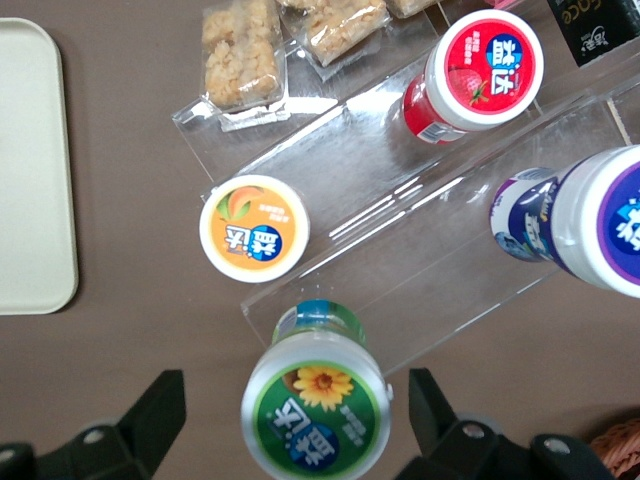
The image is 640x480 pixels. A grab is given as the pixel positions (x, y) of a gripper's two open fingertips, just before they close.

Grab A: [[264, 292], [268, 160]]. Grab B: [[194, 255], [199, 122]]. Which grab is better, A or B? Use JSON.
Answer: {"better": "A", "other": "slips"}

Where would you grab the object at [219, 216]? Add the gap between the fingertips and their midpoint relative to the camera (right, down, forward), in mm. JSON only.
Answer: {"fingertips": [[245, 162], [280, 290]], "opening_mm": 76, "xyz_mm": [-35, -8, 222]}

